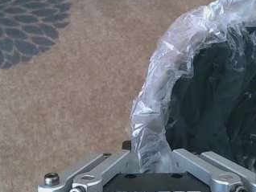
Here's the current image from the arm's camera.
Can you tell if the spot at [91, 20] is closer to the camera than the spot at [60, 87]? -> no
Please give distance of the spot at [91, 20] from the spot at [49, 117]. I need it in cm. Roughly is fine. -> ~27 centimetres
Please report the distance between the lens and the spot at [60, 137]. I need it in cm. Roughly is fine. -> ~54 centimetres
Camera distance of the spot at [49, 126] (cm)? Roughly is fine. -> ~56 centimetres
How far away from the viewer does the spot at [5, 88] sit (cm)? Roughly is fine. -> ~59 centimetres
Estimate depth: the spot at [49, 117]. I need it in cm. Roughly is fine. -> ~56 centimetres
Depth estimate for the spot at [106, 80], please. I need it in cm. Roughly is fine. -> ~63 centimetres
